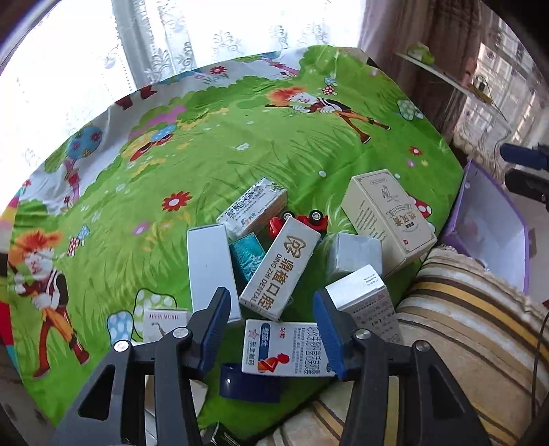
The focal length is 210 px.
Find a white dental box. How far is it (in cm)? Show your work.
Location: (280, 266)
Edge pixels: (263, 258), (298, 279)
Span in pixels = √((298 - 263)² + (279 - 258)²) = 41 px
Physical span ≈ 3.0 cm
Distance from the camera = focal length × physical span / span in pixels = 210 × 3.0 / 41 = 15.4 cm
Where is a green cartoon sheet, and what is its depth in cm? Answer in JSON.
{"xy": [205, 164], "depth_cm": 27.9}
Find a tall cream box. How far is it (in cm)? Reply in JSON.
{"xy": [387, 219], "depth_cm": 16.8}
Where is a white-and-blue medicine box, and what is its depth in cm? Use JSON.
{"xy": [286, 348], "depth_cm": 13.2}
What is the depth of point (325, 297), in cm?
10.1
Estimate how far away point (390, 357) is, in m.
0.063
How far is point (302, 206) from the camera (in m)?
0.235
